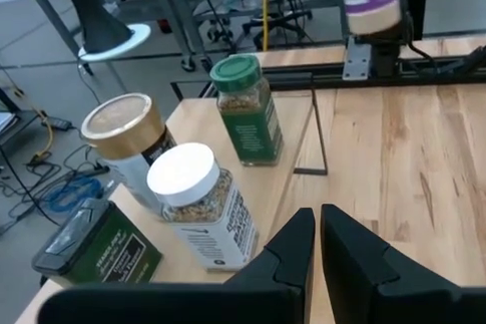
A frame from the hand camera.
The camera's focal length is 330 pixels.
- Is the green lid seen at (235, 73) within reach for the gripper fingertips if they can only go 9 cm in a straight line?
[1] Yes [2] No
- [2] No
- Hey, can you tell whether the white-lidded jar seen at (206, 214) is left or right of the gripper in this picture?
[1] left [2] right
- [1] left
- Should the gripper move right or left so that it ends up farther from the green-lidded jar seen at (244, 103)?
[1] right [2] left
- [1] right
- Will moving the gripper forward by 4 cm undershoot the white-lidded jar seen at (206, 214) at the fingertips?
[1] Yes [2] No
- [1] Yes
